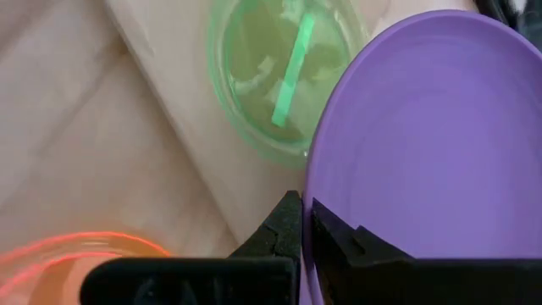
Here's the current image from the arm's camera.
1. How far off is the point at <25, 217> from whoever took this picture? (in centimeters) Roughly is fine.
17 cm
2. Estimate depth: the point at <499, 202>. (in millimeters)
168 mm
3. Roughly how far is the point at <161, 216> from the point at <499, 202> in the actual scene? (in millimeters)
229 mm
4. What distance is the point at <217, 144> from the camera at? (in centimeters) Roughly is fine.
19 cm
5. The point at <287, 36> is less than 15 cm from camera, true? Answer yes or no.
No
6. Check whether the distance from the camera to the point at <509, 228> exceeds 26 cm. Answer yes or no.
No
